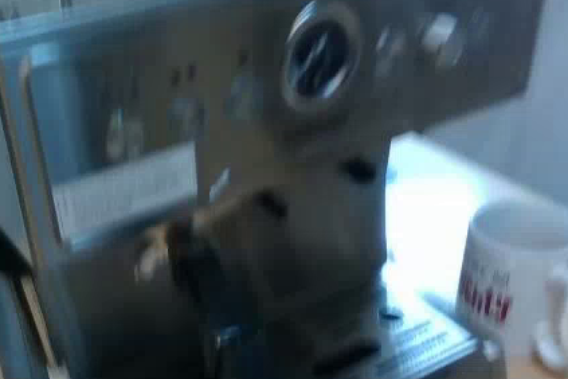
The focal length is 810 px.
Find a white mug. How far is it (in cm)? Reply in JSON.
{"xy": [520, 312], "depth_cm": 60.3}
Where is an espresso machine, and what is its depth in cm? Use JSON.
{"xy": [151, 147], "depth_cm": 34.9}
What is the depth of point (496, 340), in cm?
56.6
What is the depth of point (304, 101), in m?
0.382
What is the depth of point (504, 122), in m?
1.529
